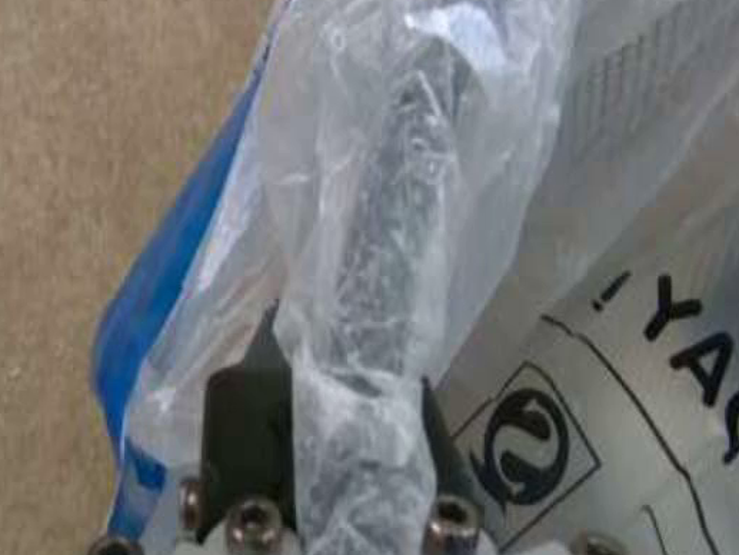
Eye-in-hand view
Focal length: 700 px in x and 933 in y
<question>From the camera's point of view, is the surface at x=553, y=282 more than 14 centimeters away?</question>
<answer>yes</answer>
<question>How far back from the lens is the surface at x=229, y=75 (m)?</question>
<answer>0.452</answer>
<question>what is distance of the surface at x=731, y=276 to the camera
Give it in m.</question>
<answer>0.224</answer>
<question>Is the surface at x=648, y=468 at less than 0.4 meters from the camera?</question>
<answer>yes</answer>
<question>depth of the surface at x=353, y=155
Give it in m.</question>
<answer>0.118</answer>
